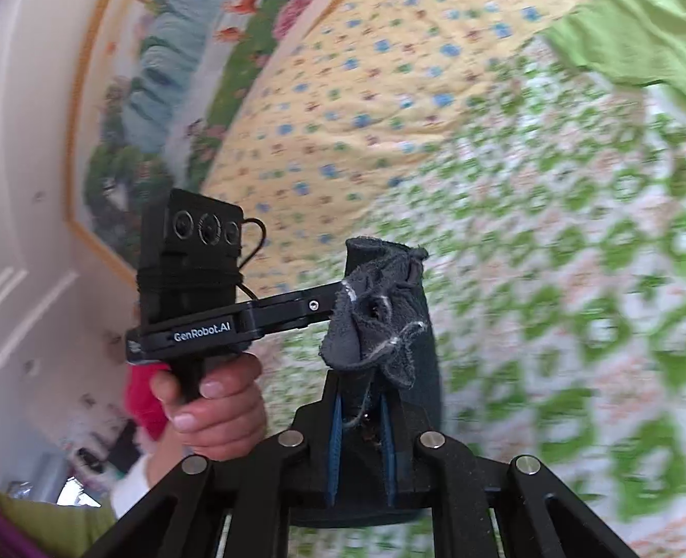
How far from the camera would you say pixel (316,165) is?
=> 0.640 metres
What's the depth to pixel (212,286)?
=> 0.207 metres
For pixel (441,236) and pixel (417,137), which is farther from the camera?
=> Pixel (417,137)
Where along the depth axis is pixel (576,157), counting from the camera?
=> 0.249 metres
